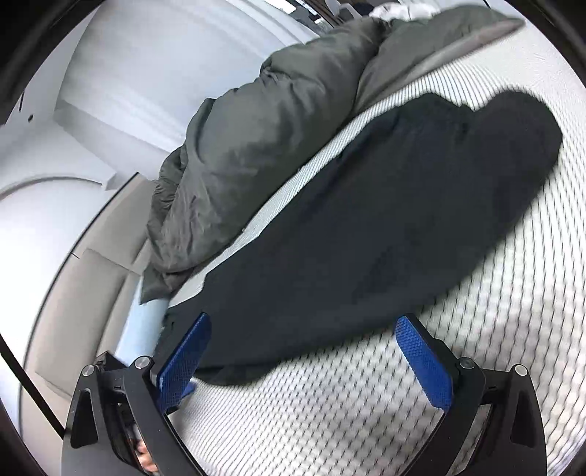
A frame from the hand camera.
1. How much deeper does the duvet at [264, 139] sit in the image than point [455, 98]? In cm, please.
23.1 cm
